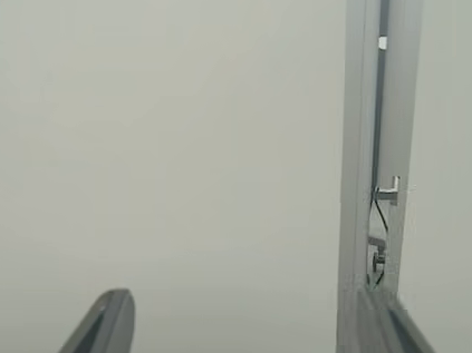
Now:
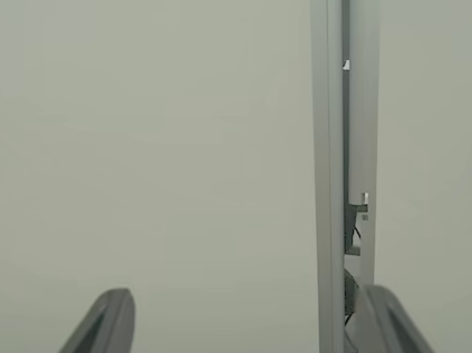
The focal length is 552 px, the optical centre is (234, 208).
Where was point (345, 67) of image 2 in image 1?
[381, 45]
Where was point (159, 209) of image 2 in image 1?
[169, 189]
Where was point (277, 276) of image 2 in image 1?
[293, 265]
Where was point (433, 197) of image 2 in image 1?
[467, 186]
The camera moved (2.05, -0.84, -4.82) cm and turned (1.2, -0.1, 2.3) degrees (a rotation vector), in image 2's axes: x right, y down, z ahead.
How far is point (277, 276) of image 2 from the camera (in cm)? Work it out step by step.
Same point in image 1: (293, 265)
Lens distortion: small
With the camera's turn undone = (293, 265) rotated by (-1.2, 0.1, -2.3) degrees = (297, 274)
Shift in x = 297 − 277 = 20 px
Pixels from centre = 297 − 234 = 63 px
Depth = (focal length × move right − pixels from centre × move ahead) / shift = (552 × 2.05 − 63 × (-4.82)) / 20 = (1131.6 − (-303.66)) / 20 = 1435.26 / 20 = 71.8 cm
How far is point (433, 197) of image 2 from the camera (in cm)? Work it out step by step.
Same point in image 1: (467, 186)
Lens distortion: small
With the camera's turn undone = (467, 186) rotated by (-1.2, 0.1, -2.3) degrees = (467, 188)
Shift in x = 467 − 433 = 34 px
Pixels from centre = 467 − 234 = 233 px
Depth = (focal length × move right − pixels from centre × move ahead) / shift = (552 × 2.05 − 233 × (-4.82)) / 34 = (1131.6 − (-1123.06)) / 34 = 2254.66 / 34 = 66.3 cm
